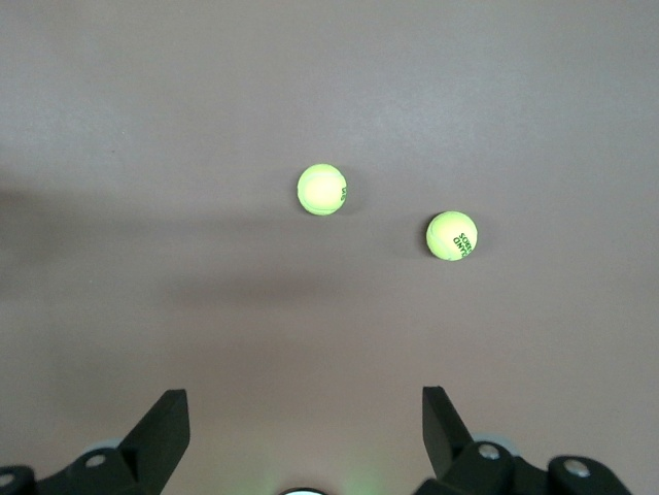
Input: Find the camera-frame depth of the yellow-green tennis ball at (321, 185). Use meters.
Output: Estimated at 0.521m.
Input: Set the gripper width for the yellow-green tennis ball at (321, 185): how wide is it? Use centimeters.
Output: I'd put it at 6.4cm.
